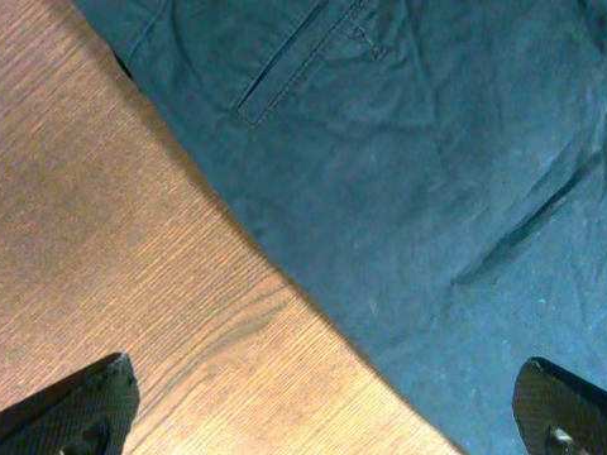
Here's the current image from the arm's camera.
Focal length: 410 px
point x=477, y=41 distance to camera: 223 mm
viewer distance to point x=115, y=220: 242 mm
estimated depth of point x=583, y=311: 251 mm
lens-to-point x=301, y=183 distance: 227 mm
